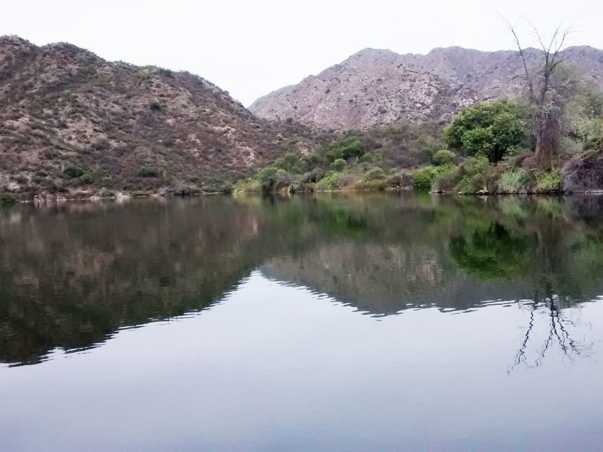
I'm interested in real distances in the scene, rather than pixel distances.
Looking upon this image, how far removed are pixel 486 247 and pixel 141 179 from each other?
6566 centimetres

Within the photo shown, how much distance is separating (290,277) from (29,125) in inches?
2863

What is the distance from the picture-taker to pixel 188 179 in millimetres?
79180

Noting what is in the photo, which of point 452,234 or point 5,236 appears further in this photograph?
point 5,236

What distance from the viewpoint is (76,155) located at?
76.3 metres

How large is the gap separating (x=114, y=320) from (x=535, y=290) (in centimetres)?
774

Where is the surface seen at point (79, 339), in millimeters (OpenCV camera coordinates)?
(-3583, 1832, 9334)

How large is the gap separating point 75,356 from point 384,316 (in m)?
4.89

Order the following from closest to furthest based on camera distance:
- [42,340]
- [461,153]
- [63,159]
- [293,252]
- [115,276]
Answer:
[42,340] → [115,276] → [293,252] → [461,153] → [63,159]

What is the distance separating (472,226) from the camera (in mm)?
20878

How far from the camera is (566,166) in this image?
35.9 m

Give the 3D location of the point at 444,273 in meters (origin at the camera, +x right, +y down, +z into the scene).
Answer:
(3.17, 1.05, 12.84)

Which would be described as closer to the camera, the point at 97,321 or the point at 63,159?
the point at 97,321

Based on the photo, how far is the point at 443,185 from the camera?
47.7 metres

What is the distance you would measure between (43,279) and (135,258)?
327 centimetres

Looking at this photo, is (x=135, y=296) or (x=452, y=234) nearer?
(x=135, y=296)

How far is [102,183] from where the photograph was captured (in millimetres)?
73300

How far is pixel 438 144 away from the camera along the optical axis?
262 feet

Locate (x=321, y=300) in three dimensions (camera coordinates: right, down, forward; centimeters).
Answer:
(38, 146, 1134)

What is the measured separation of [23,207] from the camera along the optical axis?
5421cm

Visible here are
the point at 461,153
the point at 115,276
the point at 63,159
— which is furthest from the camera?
the point at 63,159

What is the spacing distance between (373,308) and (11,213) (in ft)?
139

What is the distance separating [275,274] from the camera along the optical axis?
14226 mm
